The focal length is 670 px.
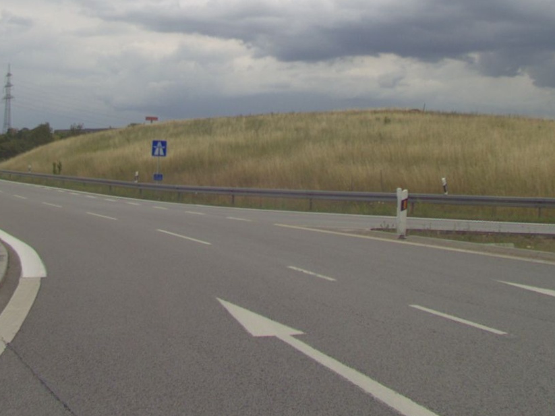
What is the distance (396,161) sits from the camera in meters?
36.4

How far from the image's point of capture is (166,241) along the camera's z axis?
13473 mm

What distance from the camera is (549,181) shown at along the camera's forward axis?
27763 mm

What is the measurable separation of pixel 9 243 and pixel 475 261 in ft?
26.5

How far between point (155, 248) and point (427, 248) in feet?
16.9

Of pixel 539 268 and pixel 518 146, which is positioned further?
pixel 518 146

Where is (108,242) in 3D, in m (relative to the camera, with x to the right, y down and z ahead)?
(-3.27, 0.65, 12.89)

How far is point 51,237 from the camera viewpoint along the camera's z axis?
13451 mm

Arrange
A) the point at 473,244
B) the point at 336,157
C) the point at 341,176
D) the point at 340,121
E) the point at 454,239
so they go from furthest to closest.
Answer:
the point at 340,121 → the point at 336,157 → the point at 341,176 → the point at 454,239 → the point at 473,244

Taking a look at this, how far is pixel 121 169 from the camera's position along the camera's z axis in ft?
163

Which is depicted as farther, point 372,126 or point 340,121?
point 340,121

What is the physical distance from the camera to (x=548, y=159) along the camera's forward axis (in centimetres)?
3199

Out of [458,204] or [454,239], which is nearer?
[454,239]

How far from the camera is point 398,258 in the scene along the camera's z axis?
38.3 ft

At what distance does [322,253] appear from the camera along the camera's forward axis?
1228 cm

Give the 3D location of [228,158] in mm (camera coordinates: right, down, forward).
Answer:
(-3236, -3215, 44376)

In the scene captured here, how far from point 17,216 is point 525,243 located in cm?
1323

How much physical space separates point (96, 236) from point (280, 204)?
593 inches

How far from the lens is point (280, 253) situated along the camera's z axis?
12.2 metres

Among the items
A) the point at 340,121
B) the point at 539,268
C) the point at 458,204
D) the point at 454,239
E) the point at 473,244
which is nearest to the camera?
the point at 539,268

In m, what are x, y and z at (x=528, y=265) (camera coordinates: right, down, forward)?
(3.93, 0.86, 11.14)

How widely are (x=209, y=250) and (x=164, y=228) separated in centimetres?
456

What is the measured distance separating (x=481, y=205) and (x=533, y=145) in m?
16.2
